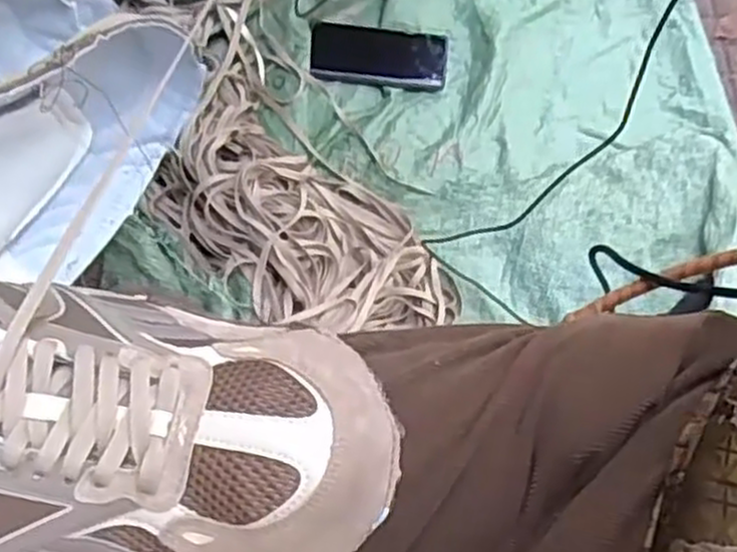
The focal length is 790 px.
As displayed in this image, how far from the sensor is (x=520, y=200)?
2.834 feet

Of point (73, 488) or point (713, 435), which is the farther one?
point (73, 488)

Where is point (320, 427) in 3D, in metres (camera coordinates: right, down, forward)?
(-0.019, 0.059, 0.303)

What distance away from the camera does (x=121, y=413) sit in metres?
0.314

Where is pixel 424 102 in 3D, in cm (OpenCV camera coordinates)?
(6.2, -19.6, 90.5)

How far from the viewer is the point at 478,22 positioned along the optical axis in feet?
3.120

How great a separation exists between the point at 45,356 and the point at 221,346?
7.3cm

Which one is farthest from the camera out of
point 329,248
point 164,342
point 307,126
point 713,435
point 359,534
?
point 307,126

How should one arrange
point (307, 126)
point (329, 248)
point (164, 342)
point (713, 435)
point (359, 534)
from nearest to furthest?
1. point (713, 435)
2. point (359, 534)
3. point (164, 342)
4. point (329, 248)
5. point (307, 126)

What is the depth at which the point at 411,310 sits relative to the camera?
787 millimetres

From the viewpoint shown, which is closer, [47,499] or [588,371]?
[47,499]

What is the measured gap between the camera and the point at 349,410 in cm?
31.1

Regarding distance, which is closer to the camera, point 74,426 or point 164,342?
point 74,426

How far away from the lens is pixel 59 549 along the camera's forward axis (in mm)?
313

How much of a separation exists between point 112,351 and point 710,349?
0.878 ft

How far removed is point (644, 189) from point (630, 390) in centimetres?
56.3

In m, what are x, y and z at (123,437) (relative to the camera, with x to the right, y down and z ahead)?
(-0.098, 0.065, 0.309)

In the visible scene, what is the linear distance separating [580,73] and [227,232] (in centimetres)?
45.9

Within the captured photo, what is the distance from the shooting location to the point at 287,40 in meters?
0.896

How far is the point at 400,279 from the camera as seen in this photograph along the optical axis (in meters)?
0.804

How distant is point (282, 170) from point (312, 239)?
0.269 ft

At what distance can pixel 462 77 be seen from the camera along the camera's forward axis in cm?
92.1

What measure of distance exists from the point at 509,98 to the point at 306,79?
0.232m
